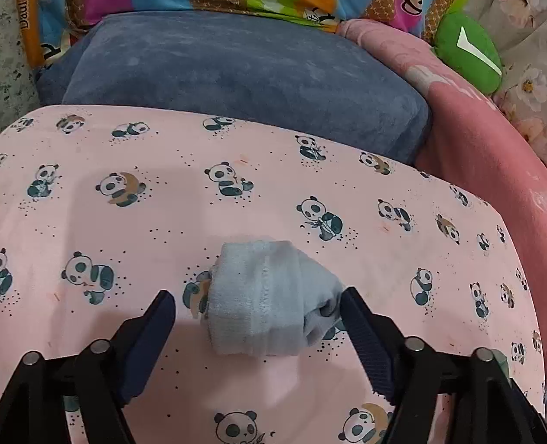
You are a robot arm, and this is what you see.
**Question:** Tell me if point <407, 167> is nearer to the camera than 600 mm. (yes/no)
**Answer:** yes

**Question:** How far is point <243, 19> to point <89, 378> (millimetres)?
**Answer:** about 711 mm

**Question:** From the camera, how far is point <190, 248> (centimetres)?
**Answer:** about 15.0 cm

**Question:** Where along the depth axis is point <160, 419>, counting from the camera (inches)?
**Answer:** about 3.6 in

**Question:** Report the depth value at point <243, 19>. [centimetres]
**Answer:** about 51.3 cm

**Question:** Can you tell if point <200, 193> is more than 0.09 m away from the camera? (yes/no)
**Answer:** yes

